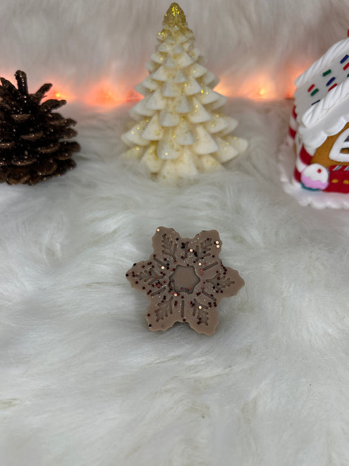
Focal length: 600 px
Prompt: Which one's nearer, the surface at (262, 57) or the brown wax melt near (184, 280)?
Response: The brown wax melt near (184, 280) sits closer.

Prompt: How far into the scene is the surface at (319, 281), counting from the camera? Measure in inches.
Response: I'd say 10.8 inches.

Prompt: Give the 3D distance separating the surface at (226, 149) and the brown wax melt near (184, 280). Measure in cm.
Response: Approximately 8.9 centimetres.

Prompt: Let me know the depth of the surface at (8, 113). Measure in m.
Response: Close to 0.309 metres.

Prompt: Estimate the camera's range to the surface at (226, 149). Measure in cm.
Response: About 33.0 centimetres from the camera.

